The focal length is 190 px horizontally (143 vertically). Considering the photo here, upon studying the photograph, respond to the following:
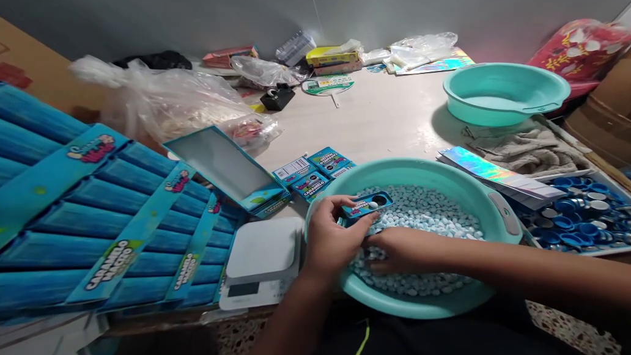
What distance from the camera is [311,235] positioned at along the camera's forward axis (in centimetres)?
27.1

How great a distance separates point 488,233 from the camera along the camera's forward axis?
0.27 m

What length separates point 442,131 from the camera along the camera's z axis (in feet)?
1.62

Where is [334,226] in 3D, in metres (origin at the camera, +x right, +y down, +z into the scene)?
(0.028, 0.084, 0.269)

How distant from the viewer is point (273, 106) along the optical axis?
2.495 feet

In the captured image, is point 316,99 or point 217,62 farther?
point 217,62

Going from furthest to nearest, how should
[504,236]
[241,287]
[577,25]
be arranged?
[577,25] → [241,287] → [504,236]

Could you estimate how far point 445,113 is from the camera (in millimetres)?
517

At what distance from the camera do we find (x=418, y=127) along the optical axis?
1.744ft

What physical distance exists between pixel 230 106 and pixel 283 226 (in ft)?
1.84

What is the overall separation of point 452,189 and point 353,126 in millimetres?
414

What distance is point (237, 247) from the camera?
1.483 feet

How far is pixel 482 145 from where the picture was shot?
0.41 meters

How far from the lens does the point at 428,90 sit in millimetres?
618

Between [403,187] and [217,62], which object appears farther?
[217,62]

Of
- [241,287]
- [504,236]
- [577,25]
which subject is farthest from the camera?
[577,25]

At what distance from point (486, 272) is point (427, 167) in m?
0.23

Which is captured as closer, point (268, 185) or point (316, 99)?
point (268, 185)

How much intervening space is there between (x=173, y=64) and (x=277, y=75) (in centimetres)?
39.2

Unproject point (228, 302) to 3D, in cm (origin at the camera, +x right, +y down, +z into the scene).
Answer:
(-13.8, 28.1, 41.6)

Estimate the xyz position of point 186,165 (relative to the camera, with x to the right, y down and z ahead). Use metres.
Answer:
(-0.196, -0.029, 0.368)

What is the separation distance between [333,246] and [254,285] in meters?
0.25

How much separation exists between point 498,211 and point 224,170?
1.685 ft
